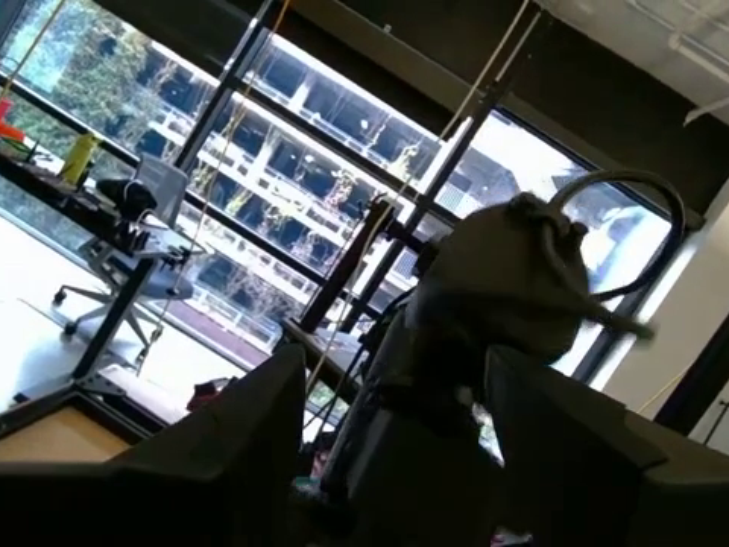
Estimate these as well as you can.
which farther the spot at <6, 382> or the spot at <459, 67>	the spot at <459, 67>
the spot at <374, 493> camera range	0.20 meters
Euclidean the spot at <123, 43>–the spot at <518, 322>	3.71 meters
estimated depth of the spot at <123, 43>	3.16 meters
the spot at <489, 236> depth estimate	0.21 meters
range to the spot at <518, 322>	0.19 meters
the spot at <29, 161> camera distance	1.96 meters
